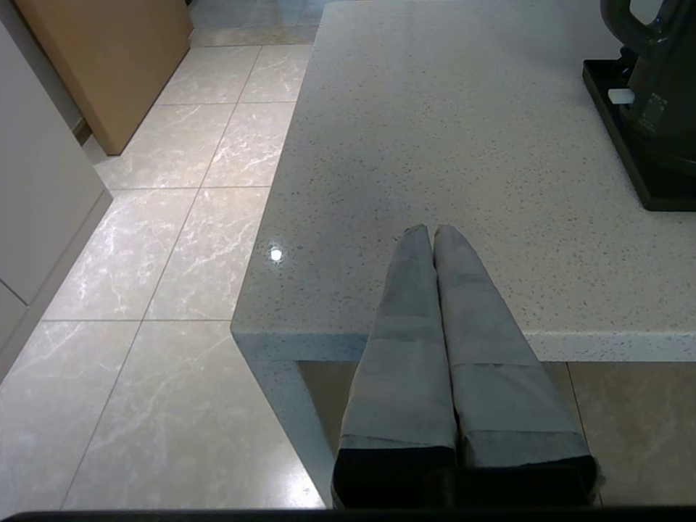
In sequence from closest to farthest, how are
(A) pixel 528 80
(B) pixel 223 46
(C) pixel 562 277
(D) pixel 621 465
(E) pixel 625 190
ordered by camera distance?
(C) pixel 562 277
(E) pixel 625 190
(A) pixel 528 80
(D) pixel 621 465
(B) pixel 223 46

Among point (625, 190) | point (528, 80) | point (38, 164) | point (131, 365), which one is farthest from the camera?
point (38, 164)

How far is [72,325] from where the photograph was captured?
1.44m

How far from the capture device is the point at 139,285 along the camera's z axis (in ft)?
4.99

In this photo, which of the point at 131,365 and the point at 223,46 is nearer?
the point at 131,365

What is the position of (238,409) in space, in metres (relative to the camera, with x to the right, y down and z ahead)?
(-0.273, 0.374, 1.208)

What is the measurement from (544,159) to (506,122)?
69mm

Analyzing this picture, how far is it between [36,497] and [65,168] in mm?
988

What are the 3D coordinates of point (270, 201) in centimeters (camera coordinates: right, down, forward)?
(-6.9, -5.4, 43.7)

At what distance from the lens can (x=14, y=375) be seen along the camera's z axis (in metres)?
1.34

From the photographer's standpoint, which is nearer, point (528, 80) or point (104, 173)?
point (528, 80)

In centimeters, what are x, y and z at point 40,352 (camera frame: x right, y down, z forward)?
(-84.9, 25.5, 138.1)

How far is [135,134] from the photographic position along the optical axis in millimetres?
2153

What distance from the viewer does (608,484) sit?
95.5 cm

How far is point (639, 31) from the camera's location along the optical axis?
1.197 ft

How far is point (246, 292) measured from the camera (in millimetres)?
368

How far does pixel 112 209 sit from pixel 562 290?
5.833 ft

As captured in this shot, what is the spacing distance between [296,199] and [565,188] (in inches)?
9.63

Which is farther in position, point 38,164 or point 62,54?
point 62,54

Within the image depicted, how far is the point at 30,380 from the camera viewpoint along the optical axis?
4.340 feet

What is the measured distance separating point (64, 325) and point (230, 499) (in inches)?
29.95

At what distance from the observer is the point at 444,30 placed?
640 mm

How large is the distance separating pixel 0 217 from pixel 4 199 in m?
0.05
